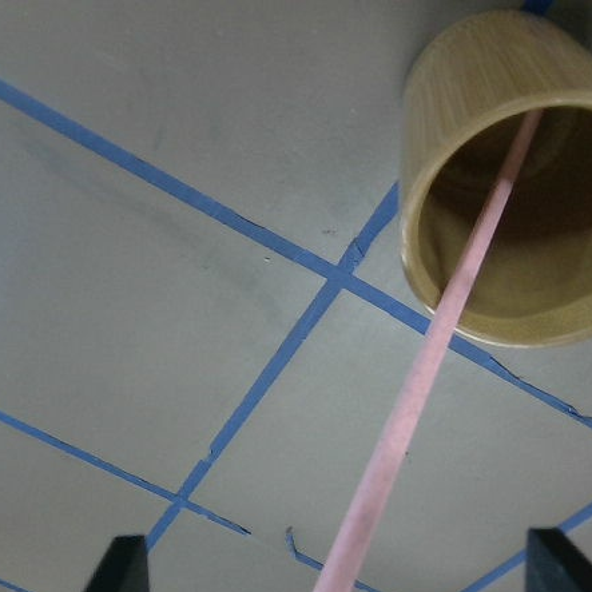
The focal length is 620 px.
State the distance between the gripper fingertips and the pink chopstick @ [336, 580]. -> approx. 0.9 cm
